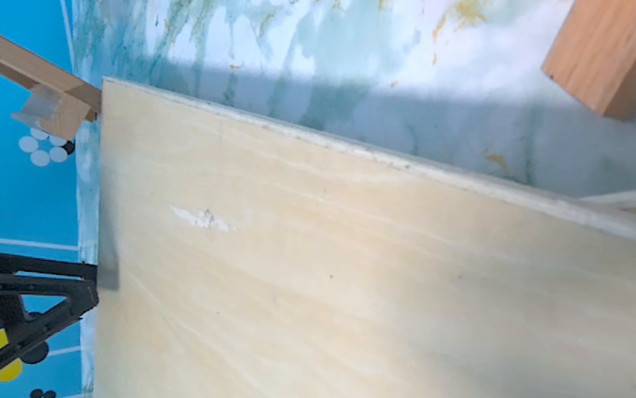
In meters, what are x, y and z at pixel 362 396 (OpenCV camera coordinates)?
(0.013, 0.050, 0.143)

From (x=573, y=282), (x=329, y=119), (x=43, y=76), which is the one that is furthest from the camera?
(x=43, y=76)

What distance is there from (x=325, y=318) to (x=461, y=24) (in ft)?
0.29

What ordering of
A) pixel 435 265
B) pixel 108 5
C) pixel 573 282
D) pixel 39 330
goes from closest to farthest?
pixel 573 282, pixel 435 265, pixel 39 330, pixel 108 5

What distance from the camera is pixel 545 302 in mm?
92

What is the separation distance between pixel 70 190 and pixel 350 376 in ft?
2.21

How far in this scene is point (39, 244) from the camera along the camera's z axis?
2.403ft

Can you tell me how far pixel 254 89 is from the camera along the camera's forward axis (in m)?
0.27

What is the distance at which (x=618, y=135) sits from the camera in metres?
0.11

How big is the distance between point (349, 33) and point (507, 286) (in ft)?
0.42

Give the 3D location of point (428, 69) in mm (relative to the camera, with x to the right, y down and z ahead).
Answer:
(36, -38, 165)

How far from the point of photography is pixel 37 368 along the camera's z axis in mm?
705

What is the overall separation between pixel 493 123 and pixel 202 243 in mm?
153

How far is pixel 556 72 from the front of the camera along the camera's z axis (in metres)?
0.11

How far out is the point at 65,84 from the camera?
446 mm

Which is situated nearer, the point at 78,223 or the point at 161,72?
the point at 161,72

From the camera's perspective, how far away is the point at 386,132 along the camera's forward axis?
0.598 ft

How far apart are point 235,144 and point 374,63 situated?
2.47 inches

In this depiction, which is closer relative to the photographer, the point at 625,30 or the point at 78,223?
the point at 625,30

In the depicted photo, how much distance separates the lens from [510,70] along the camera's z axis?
13.6cm

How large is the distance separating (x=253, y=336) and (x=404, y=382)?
8.7 cm

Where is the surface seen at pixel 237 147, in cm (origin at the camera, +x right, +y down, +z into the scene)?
(-2.7, -1.8, 21.7)

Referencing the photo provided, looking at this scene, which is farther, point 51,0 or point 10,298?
point 51,0
